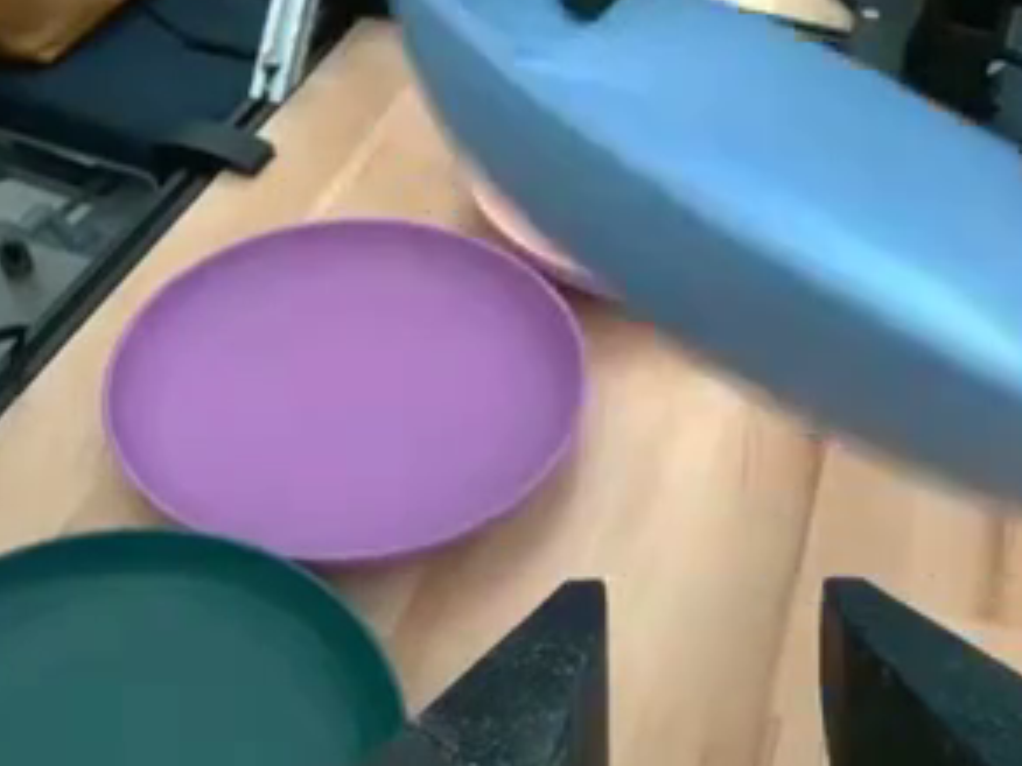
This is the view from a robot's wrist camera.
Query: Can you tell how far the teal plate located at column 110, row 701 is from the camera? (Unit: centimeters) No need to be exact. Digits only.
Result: 38
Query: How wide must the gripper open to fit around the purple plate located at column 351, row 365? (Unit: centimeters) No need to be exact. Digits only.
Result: 20
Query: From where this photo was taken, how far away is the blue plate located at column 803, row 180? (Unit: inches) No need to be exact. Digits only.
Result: 11
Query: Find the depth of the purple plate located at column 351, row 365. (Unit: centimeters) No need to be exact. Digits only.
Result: 50
